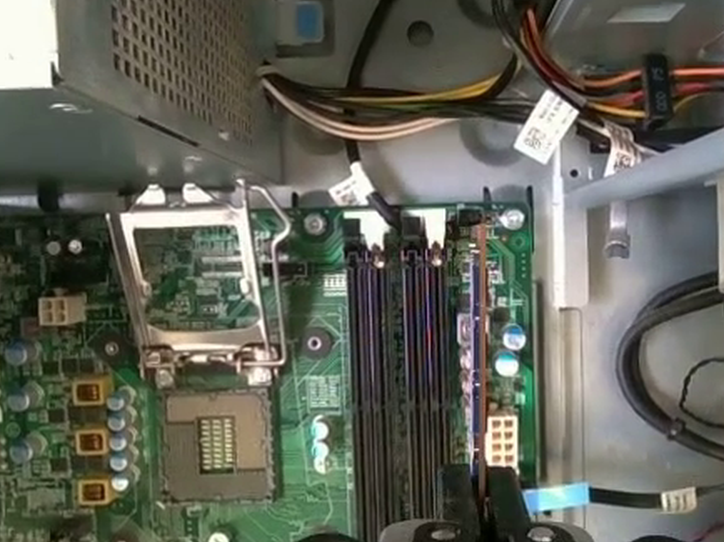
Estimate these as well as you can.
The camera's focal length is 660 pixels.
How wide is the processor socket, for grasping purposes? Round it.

Approximately 4 cm.

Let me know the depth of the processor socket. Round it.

The camera is 24 cm from the processor socket.

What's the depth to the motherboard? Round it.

I'd estimate 24 cm.

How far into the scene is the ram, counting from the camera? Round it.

Its depth is about 23 cm.

